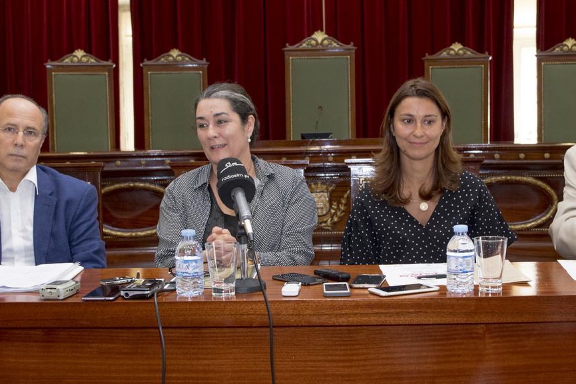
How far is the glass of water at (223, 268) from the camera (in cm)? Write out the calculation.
Edges: (223, 240), (223, 297)
Physical size across the line of sight ≈ 11.5 cm
Size in the image = 297 - 240 = 57 px
Focal length ≈ 630 px
Distance = focal length · physical size / size in the image = 630 · 11.5 / 57 = 127.1 cm
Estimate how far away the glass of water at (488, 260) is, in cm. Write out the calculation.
Edges: (490, 236), (490, 292)
Physical size across the line of sight ≈ 11.2 cm
Size in the image = 292 - 236 = 56 px
Distance = focal length · physical size / size in the image = 630 · 11.2 / 56 = 126.0 cm
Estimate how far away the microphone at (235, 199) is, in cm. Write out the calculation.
Edges: (215, 169), (253, 231)
Physical size across the line of sight ≈ 14.3 cm
Size in the image = √((253 - 215)² + (231 - 169)²) = 73 px
Distance = focal length · physical size / size in the image = 630 · 14.3 / 73 = 123.4 cm
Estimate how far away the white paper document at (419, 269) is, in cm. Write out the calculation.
Edges: (385, 276), (520, 271)
Physical size across the line of sight ≈ 30.8 cm
Size in the image = √((520 - 385)² + (276 - 271)²) = 135 px
Distance = focal length · physical size / size in the image = 630 · 30.8 / 135 = 143.7 cm
